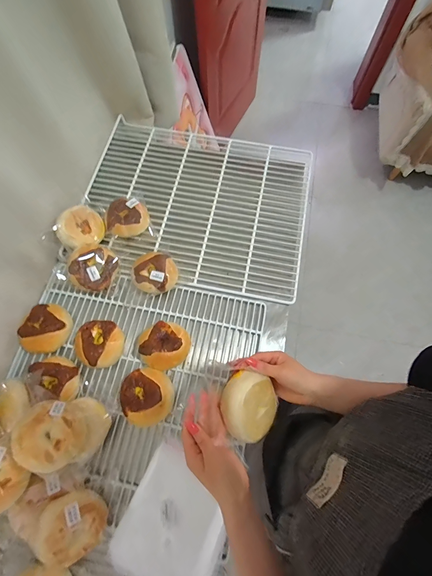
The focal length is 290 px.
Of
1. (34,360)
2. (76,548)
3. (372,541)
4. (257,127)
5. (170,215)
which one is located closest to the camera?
(372,541)

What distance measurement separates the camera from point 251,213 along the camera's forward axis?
75.9 centimetres

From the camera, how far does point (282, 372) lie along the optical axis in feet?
1.427

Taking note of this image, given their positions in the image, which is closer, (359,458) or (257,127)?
(359,458)

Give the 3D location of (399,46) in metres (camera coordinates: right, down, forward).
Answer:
(0.847, -1.110, 1.310)

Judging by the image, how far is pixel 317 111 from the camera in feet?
5.815

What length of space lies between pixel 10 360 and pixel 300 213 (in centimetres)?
76.8

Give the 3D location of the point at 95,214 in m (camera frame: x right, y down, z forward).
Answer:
(-0.297, -0.182, 0.705)

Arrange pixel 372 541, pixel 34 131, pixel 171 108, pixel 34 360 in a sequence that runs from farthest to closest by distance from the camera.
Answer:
pixel 171 108 → pixel 34 360 → pixel 34 131 → pixel 372 541

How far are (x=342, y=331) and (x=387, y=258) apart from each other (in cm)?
53.6

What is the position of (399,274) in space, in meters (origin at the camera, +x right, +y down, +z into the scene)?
(0.982, -0.070, 1.525)

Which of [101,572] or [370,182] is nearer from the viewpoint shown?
[101,572]

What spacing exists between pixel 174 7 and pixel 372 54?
1146mm

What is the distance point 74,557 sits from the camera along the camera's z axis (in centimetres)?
45.8

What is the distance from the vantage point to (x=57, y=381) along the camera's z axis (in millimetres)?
574

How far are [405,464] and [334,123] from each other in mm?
1977

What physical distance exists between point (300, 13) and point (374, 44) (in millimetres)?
705

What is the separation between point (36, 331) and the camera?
1.955ft

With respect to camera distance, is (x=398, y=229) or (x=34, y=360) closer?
(x=34, y=360)

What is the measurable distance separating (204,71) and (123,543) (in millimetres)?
1562

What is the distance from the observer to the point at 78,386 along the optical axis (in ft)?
1.936

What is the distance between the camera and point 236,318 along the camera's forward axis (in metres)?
0.661

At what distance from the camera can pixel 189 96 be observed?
3.878 ft
